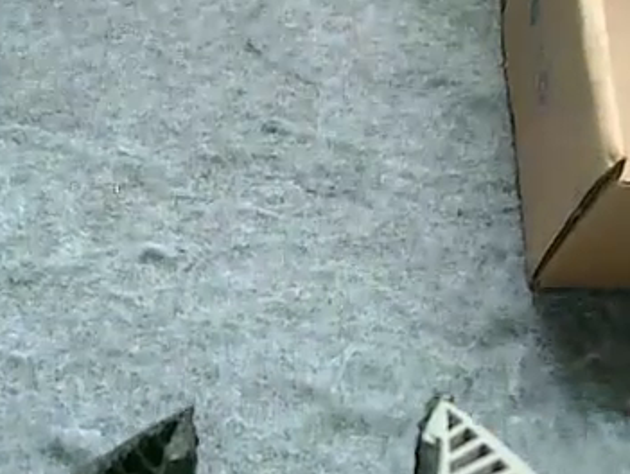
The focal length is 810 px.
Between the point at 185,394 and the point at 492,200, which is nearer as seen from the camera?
the point at 185,394

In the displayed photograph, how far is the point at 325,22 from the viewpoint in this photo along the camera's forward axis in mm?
240

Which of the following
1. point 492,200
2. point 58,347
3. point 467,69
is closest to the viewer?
point 58,347

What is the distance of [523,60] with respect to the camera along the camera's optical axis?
216 mm

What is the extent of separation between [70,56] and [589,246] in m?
0.149

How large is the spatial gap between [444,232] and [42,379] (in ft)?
0.344

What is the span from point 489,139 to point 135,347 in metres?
0.107

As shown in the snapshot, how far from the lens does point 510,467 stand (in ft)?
0.358

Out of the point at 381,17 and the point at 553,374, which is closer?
the point at 553,374

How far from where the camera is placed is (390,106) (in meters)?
0.226

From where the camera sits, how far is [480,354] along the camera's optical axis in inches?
7.53

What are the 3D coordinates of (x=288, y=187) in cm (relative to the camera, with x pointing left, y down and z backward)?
(0.7, -1.3, -21.3)

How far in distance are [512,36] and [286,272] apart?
0.295ft

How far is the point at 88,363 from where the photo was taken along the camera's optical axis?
0.187 meters

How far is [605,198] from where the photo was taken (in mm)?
161

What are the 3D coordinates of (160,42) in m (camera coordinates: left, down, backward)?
(0.044, -0.056, -0.235)

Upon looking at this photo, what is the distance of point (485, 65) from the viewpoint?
0.767 ft

